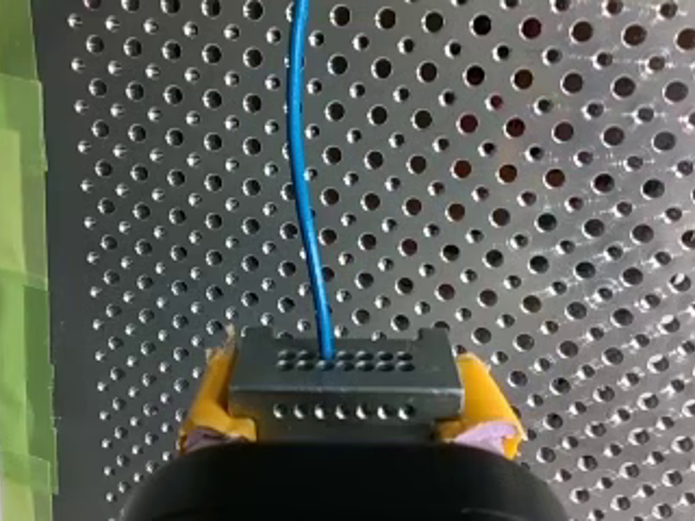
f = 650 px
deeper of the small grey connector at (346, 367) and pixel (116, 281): pixel (116, 281)
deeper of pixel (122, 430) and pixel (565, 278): pixel (122, 430)
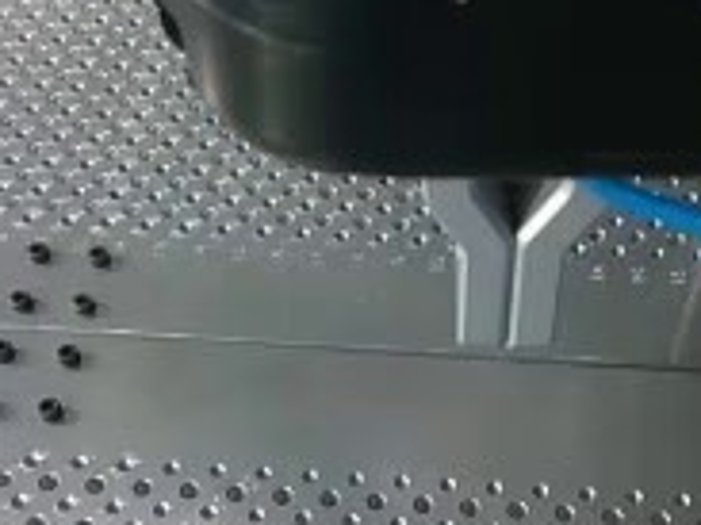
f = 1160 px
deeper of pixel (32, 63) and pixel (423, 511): pixel (32, 63)
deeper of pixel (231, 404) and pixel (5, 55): pixel (5, 55)
